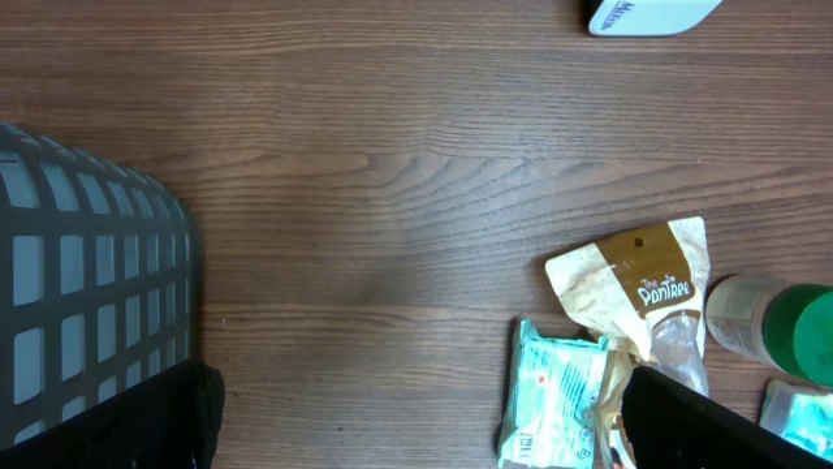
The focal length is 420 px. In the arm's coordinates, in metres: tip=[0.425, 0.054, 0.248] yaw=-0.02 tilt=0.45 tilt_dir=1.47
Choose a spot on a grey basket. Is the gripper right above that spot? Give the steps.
Grey basket: at (99, 240)
Going straight down, the gripper lands at: (404, 275)
Gap right in the image ≈ -0.145 m
Gap up in the image ≈ 0.030 m
Image right, in the arm's axes = (cos(yaw), sin(yaw)) = (cos(-0.02), sin(-0.02)) = (1.000, -0.020)
Image up, in the arm's axes = (-sin(yaw), cos(yaw)) = (0.020, 1.000)
Move = gap right · image right + gap up · image up = -0.145 · (1.000, -0.020) + 0.030 · (0.020, 1.000) = (-0.144, 0.033) m
Target = tip + move = (0.425, 0.054) + (-0.144, 0.033) = (0.281, 0.087) m
Length of the move = √((-0.144)² + 0.033²) = 0.148 m
Lined up (within 0.02 m)? 0.148 ≥ 0.02, so no
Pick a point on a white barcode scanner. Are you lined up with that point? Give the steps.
White barcode scanner: at (664, 20)
Going straight down, the gripper lands at: (404, 275)
Gap right in the image ≈ 0.196 m
Gap up in the image ≈ 0.199 m
Image right, in the arm's axes = (cos(yaw), sin(yaw)) = (cos(-0.02), sin(-0.02)) = (1.000, -0.020)
Image up, in the arm's axes = (-sin(yaw), cos(yaw)) = (0.020, 1.000)
Move = gap right · image right + gap up · image up = 0.196 · (1.000, -0.020) + 0.199 · (0.020, 1.000) = (0.200, 0.195) m
Target = tip + move = (0.425, 0.054) + (0.200, 0.195) = (0.625, 0.249) m
Length of the move = √(0.200² + 0.195²) = 0.279 m
Lined up (within 0.02 m)? 0.279 ≥ 0.02, so no
